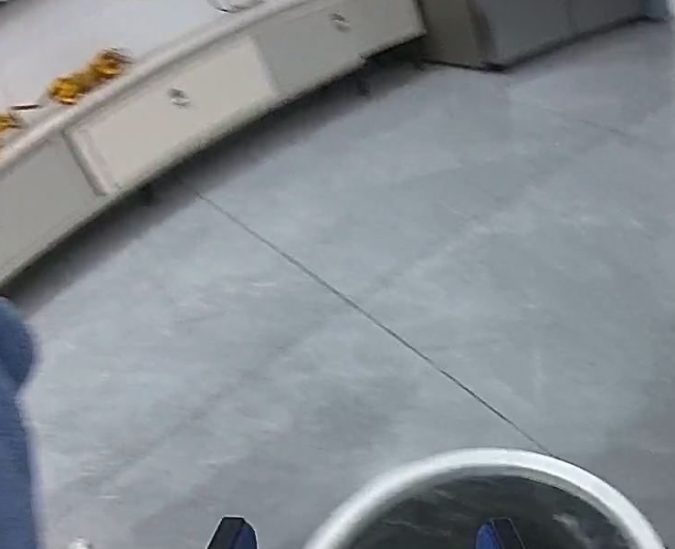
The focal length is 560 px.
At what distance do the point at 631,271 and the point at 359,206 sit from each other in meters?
0.60

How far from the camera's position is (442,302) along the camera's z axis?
90.4cm

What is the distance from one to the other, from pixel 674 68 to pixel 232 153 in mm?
1426

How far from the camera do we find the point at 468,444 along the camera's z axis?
675mm

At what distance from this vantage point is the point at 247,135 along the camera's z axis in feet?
6.05

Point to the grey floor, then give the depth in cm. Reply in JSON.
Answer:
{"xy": [468, 304], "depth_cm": 88.1}

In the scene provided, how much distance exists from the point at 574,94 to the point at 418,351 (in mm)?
1027

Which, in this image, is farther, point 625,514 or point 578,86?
point 578,86

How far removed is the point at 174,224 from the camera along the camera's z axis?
1488 millimetres

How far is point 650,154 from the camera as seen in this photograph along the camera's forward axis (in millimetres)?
1092

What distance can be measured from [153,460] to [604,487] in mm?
708

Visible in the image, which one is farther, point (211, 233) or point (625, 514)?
point (211, 233)

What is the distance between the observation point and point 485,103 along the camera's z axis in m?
1.51

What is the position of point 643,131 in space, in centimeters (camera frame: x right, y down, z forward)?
(71.6, -37.6, 118.1)

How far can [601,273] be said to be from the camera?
2.770ft

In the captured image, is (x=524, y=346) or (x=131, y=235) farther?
(x=131, y=235)

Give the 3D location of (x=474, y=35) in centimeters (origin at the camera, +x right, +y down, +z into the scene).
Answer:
(41.8, -78.5, 165.3)

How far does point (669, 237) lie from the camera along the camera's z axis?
866 millimetres
